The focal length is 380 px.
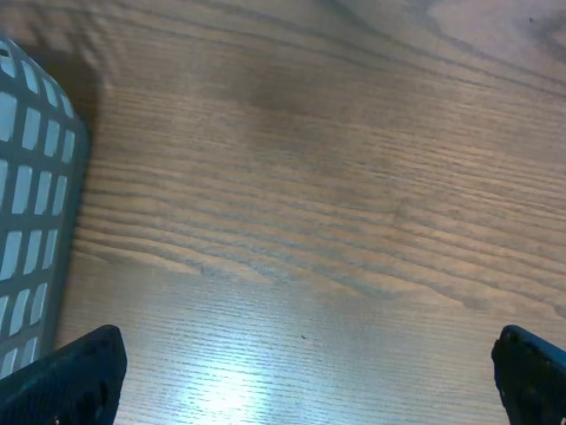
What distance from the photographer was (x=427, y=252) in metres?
0.32

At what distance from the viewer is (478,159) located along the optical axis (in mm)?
320

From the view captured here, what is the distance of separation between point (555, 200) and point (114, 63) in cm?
39.5

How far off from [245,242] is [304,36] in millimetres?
183

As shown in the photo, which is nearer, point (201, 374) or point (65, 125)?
point (65, 125)

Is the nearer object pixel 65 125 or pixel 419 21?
pixel 65 125

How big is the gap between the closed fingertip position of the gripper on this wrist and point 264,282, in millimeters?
223

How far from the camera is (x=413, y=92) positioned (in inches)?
12.75

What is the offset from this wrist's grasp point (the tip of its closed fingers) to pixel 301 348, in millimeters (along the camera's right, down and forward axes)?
(11, 78, 218)

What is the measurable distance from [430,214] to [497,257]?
6.8 centimetres

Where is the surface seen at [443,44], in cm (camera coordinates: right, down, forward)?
(14.1, -14.7, 32.6)

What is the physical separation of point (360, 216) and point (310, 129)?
84 millimetres

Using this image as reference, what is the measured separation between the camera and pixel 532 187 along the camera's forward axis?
318 mm

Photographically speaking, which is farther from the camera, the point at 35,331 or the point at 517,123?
the point at 517,123

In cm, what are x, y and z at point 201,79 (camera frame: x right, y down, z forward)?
(-6.8, -11.1, 32.6)

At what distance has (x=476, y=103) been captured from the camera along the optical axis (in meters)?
0.32

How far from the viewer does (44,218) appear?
0.25m

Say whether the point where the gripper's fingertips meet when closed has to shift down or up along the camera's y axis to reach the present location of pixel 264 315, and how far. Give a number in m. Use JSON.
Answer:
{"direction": "down", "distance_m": 0.050}

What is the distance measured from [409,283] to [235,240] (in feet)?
0.49

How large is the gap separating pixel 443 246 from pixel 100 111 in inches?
12.12

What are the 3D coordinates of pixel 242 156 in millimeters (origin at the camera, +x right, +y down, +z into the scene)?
(-33, -47, 322)

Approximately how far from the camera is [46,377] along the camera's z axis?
75mm

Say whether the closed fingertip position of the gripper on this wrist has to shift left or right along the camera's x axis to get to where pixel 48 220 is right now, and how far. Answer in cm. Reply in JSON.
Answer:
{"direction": "left", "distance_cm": 15.7}

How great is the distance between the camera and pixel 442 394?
1.016ft

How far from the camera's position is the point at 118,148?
0.32 m
